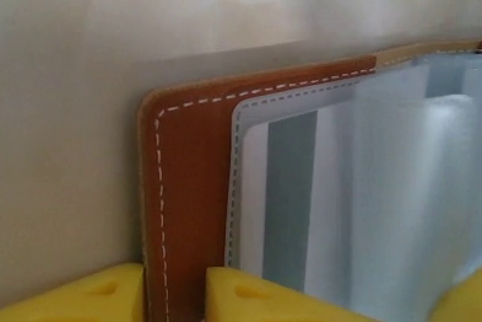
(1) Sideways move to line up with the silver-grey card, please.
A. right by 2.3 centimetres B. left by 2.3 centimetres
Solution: A.
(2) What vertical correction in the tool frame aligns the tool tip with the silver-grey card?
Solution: Up by 1.0 centimetres.
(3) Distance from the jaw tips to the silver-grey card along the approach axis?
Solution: 1.3 centimetres.
